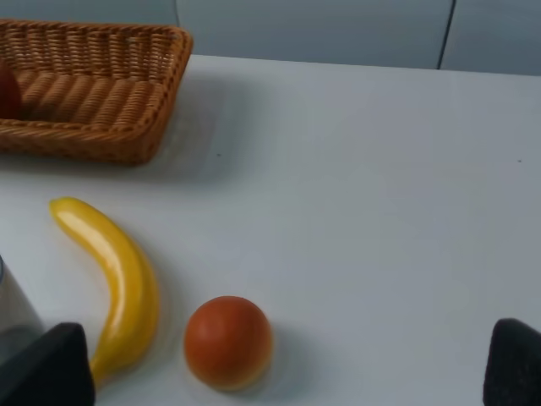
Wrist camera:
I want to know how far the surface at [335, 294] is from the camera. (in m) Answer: 0.421 metres
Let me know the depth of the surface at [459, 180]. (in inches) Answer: 20.0 inches
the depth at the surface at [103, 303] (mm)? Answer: 419 millimetres
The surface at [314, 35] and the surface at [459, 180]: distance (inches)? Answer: 13.4 inches
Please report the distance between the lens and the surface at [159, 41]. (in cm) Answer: 58.3 centimetres
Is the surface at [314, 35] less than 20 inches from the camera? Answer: no
